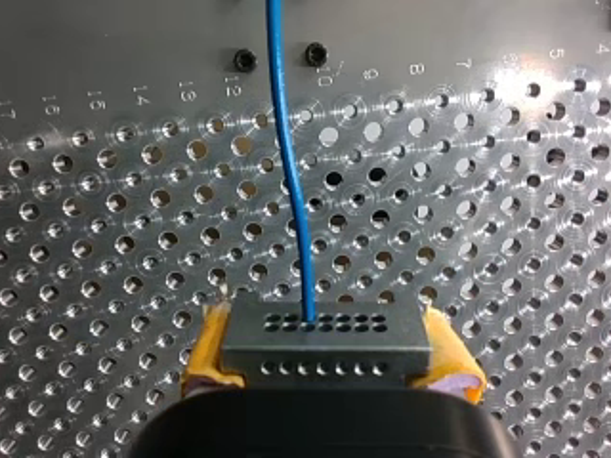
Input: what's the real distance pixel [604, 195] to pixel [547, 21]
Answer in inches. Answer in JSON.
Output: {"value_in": 3.3}
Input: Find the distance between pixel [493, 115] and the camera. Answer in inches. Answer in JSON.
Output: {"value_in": 10.1}
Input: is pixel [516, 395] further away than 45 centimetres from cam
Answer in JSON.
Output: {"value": false}
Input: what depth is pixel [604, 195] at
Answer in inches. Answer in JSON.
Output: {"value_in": 10.5}
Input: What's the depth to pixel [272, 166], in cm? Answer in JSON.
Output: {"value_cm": 26.7}
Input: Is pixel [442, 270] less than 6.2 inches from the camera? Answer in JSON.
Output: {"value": false}
